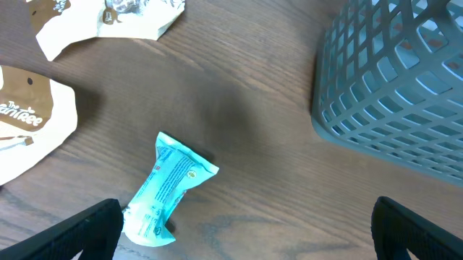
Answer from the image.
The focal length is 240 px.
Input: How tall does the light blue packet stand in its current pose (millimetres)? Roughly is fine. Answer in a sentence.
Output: As it sits, the light blue packet is 46 mm tall.
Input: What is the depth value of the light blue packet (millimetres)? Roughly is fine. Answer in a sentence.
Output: From the viewpoint of this photo, the light blue packet is 257 mm away.
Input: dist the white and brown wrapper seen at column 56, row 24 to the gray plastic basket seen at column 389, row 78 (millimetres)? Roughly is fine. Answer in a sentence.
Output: The white and brown wrapper seen at column 56, row 24 and the gray plastic basket seen at column 389, row 78 sit about 388 mm from each other.
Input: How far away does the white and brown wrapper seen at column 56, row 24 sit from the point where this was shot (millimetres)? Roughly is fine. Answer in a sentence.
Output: The camera is separated from the white and brown wrapper seen at column 56, row 24 by 292 mm.
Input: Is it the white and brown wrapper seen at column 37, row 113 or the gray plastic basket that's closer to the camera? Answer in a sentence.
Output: The nearer to the camera, of the white and brown wrapper seen at column 37, row 113 and the gray plastic basket, is the gray plastic basket.
